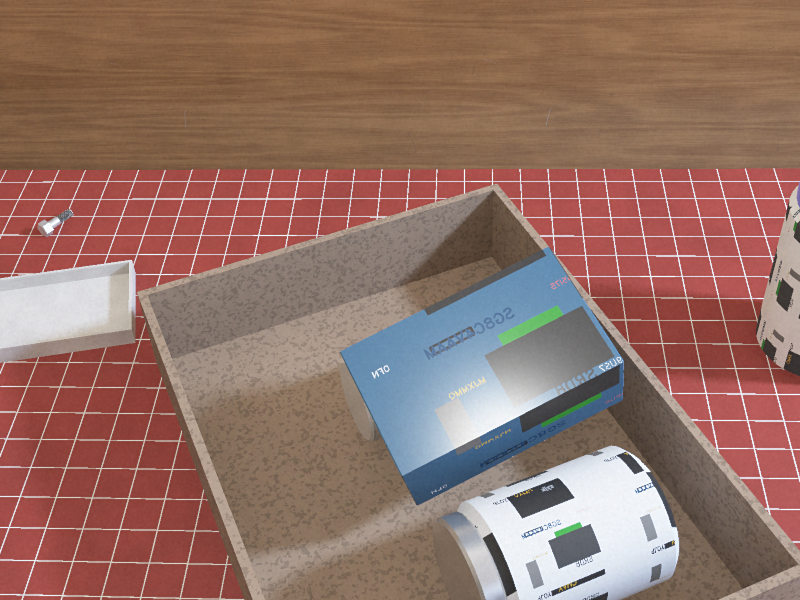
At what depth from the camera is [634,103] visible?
1087mm

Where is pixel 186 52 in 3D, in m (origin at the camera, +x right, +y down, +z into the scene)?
(-0.208, -0.241, 1.071)

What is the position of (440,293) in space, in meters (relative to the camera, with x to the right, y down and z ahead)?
(0.034, -0.005, 0.912)

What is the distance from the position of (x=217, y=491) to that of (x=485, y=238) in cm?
34.9

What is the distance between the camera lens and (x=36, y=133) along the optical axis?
114.7 centimetres

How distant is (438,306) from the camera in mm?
706

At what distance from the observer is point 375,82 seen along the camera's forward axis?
1085mm

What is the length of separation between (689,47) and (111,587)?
0.707 metres

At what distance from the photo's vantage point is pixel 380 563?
0.726m

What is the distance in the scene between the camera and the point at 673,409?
2.356ft

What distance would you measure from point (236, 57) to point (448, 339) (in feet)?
1.633

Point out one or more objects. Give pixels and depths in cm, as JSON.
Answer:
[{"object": "box", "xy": [485, 374], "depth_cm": 67.9}]

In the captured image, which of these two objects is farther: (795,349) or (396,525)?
(795,349)

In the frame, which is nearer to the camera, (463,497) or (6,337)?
(463,497)

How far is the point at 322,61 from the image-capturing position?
1.071 metres

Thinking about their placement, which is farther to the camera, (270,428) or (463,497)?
(270,428)

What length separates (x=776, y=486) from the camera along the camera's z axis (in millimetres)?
762

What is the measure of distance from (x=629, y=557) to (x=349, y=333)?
32.0 cm
